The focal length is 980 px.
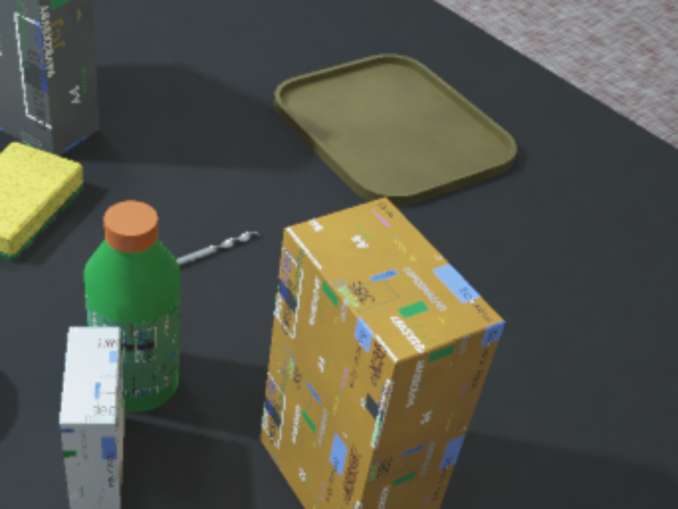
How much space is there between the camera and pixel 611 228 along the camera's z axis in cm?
81.6

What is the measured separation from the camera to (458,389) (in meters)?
0.48

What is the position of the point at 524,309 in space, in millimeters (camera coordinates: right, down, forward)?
(134, 41, 733)

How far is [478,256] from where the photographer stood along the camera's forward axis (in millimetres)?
771

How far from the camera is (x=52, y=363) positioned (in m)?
0.64

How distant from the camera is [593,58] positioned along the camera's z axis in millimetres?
2437

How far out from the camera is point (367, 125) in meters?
0.88

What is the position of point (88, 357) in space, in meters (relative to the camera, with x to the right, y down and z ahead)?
(-0.140, 0.058, 0.535)

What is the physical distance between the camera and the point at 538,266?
2.529 feet

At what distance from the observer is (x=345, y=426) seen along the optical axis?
1.638 ft

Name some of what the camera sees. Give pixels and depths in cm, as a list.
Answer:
- sponge [12, 201]: 71.5 cm
- bottle [137, 304]: 55.3 cm
- tray [393, 129]: 87.9 cm
